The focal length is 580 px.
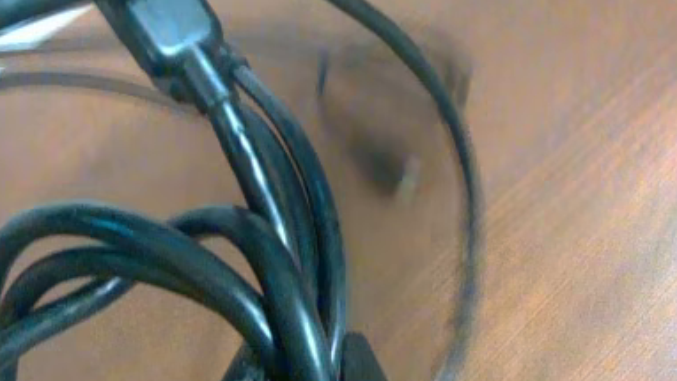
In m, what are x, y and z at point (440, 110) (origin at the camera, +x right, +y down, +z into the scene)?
(0.072, -0.057, 0.412)

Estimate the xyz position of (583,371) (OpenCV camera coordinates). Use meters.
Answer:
(0.136, 0.100, 0.329)

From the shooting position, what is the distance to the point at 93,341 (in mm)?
368

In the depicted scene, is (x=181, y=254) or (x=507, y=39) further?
(x=507, y=39)

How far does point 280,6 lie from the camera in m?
0.478

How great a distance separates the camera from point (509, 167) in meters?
0.389

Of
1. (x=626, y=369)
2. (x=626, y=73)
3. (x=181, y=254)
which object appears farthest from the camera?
(x=626, y=73)

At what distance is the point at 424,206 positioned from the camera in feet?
1.259

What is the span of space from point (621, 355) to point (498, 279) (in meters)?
0.076

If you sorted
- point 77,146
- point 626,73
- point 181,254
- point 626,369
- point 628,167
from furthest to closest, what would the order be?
point 77,146 → point 626,73 → point 628,167 → point 626,369 → point 181,254

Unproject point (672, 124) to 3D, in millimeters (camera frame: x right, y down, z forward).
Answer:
(224, -44, 389)

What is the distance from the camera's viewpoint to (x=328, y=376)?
3.33 inches

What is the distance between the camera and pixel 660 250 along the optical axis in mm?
354

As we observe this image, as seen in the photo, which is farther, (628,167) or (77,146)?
(77,146)

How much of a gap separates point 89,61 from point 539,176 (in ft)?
1.213

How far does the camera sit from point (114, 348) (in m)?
0.365

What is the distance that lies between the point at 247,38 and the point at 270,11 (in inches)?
1.28

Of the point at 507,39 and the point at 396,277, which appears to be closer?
the point at 396,277

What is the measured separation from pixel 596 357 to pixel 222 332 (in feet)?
0.720

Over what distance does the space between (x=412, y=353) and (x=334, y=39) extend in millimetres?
247

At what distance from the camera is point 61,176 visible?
42.8 centimetres

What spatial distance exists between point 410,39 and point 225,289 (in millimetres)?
382

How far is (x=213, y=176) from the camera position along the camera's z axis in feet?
1.353
